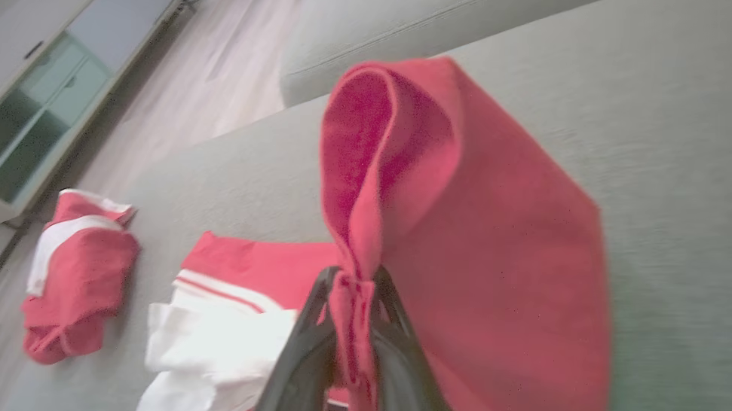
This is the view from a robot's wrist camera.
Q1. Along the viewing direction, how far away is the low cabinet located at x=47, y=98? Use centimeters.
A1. 186.9 cm

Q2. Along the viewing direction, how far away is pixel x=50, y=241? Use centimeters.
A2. 36.3 cm

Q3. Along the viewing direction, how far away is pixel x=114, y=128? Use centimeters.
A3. 219.9 cm

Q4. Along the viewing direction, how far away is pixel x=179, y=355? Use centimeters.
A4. 23.4 cm

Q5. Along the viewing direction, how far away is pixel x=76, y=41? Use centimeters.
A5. 204.6 cm

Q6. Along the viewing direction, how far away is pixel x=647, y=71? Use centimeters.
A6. 23.8 cm

